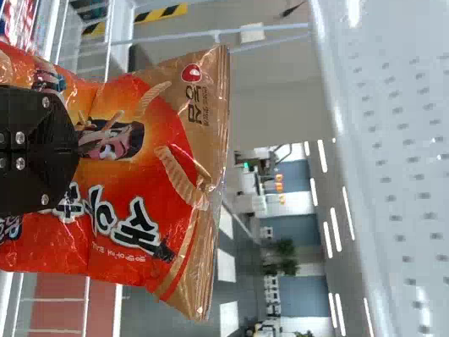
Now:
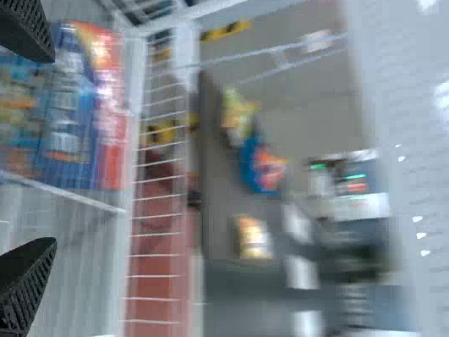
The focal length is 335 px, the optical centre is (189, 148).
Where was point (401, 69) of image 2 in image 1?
[363, 2]
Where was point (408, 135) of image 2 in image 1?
[371, 70]
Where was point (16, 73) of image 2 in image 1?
out of view
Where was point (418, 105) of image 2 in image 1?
[381, 39]
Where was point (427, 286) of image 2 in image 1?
[393, 233]
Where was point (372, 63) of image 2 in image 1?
out of view
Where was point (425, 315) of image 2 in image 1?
[391, 266]
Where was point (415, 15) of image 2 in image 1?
out of view
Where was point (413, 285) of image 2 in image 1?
[378, 233]
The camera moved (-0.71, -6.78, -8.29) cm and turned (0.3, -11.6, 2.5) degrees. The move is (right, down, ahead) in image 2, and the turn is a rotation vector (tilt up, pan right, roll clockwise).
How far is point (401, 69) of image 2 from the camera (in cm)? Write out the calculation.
Same point in image 1: (363, 2)
Lens distortion: small
With the camera's turn undone = (363, 2) rotated by (-0.3, 11.6, -2.5) degrees = (452, -26)
Shift in y = -26 − 69 = -95 px
Pixels from centre = -26 − 148 = -174 px
Depth = (focal length × move down − pixels from centre × move ahead) / shift = (335 × (-6.78) − (-174) × (-8.29)) / (-95) = (-2271.3 − 1442.46) / (-95) = -3713.76 / (-95) = 39.1 cm
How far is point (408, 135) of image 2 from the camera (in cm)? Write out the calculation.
Same point in image 1: (371, 70)
Lens distortion: small
With the camera's turn undone = (371, 70) rotated by (-0.3, 11.6, -2.5) degrees = (466, 50)
Shift in y = 50 − 135 = -85 px
Pixels from centre = 50 − 148 = -98 px
Depth = (focal length × move down − pixels from centre × move ahead) / shift = (335 × (-6.78) − (-98) × (-8.29)) / (-85) = (-2271.3 − 812.42) / (-85) = -3083.72 / (-85) = 36.3 cm
